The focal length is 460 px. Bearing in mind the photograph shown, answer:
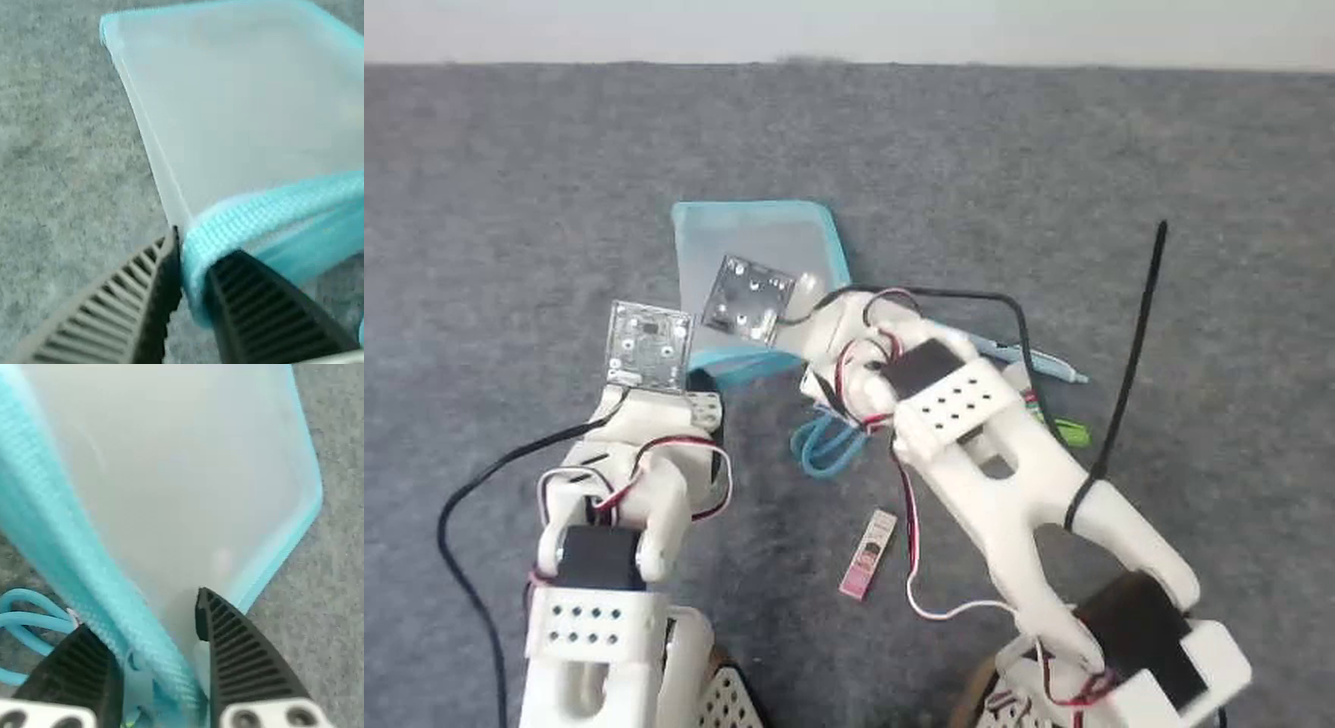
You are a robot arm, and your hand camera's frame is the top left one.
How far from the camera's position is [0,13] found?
31.3 cm

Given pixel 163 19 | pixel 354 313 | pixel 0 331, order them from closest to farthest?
pixel 354 313 → pixel 0 331 → pixel 163 19

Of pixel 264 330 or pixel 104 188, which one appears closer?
pixel 264 330

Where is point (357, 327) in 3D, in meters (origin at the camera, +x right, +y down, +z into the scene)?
(0.075, 0.062, 0.193)

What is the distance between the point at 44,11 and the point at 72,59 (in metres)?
0.05

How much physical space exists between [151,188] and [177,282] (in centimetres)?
11.8

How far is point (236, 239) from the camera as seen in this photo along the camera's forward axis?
10.9cm

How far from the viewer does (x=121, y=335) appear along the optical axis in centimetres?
9.0

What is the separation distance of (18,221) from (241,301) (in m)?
0.17

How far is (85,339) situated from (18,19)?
270 mm

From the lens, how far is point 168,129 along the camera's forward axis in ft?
0.70

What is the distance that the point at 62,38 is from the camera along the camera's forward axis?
0.29 meters

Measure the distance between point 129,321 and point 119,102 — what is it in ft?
0.62

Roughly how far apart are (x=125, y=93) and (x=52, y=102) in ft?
0.14

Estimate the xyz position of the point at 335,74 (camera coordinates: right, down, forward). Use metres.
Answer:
(0.077, -0.054, 0.222)

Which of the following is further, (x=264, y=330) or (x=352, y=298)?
(x=352, y=298)

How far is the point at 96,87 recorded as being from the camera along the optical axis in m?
0.27

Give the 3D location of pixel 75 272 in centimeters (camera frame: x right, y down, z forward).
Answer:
(-4.9, 4.2, 22.3)

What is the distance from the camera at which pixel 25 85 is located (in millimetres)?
282

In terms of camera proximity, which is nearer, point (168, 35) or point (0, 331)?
point (0, 331)

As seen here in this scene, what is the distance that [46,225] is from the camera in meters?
0.24

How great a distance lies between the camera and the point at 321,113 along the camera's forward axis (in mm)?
206

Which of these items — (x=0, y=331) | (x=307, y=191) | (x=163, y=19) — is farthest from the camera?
(x=163, y=19)
